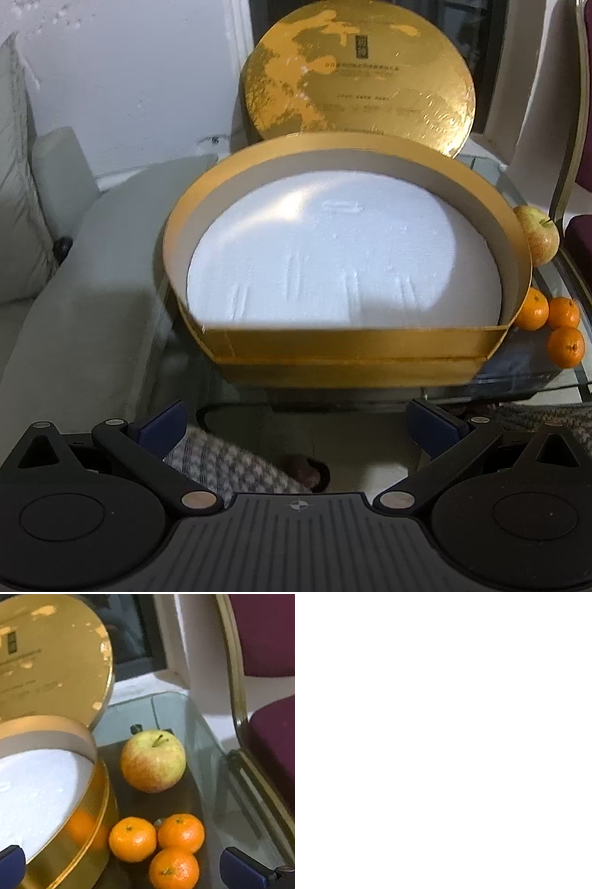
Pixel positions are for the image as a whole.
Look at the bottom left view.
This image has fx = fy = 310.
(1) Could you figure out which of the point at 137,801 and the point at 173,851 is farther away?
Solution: point at 137,801
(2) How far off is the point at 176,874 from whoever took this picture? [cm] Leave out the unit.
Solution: 25.4
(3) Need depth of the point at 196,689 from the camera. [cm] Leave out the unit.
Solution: 64.0
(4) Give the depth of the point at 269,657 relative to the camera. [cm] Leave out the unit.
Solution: 51.9
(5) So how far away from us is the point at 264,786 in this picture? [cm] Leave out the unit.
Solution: 36.8
